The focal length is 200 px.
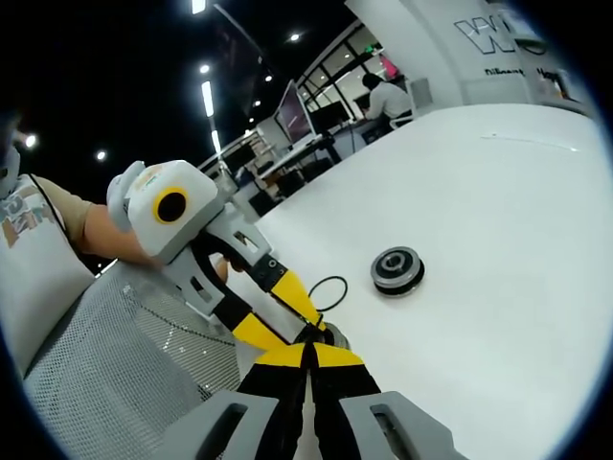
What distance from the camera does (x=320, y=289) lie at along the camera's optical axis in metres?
0.20

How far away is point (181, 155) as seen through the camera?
346.0 centimetres

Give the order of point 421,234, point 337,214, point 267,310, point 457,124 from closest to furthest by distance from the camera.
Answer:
point 421,234 < point 267,310 < point 337,214 < point 457,124

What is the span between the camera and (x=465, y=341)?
87 mm

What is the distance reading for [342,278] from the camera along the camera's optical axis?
7.85 inches

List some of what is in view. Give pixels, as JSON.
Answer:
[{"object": "thin black ring", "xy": [330, 286]}]

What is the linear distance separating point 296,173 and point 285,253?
3086mm

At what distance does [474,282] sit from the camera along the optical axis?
11.1cm

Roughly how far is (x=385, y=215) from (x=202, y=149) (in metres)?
4.91

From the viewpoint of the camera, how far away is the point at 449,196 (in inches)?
7.92

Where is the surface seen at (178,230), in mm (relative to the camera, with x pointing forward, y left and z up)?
(125, 95, 9)

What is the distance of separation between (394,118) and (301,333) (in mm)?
2052

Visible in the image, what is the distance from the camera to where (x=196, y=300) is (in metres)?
0.13

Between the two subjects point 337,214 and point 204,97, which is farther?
point 204,97

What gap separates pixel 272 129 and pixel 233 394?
5.24 m

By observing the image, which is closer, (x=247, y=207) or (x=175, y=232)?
(x=175, y=232)

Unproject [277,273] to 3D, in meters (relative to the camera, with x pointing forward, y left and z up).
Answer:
(0.141, 0.022, -0.021)

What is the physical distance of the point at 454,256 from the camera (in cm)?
14.0
